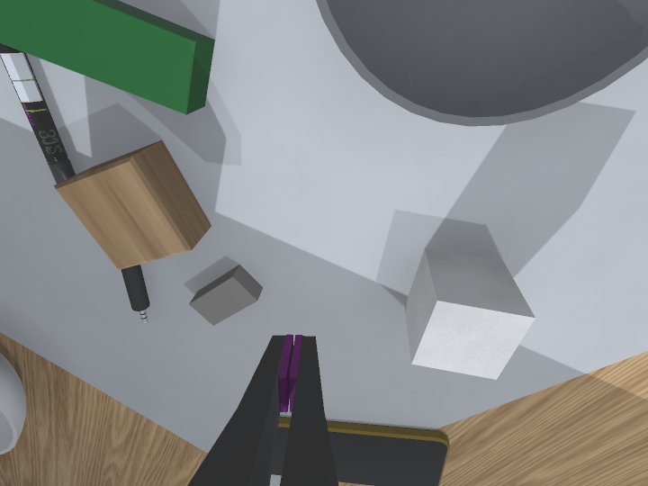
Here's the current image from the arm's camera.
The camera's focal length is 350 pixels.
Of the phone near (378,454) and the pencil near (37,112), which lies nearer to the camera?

It looks like the pencil is nearer.

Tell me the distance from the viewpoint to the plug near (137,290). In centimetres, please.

Estimated at 20 cm.

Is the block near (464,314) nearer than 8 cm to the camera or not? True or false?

False

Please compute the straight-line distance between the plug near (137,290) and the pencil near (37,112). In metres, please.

About 0.10 m apart.

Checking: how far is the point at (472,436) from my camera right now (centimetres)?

It's roughly 25 cm from the lens.

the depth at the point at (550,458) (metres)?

0.25 m, roughly.

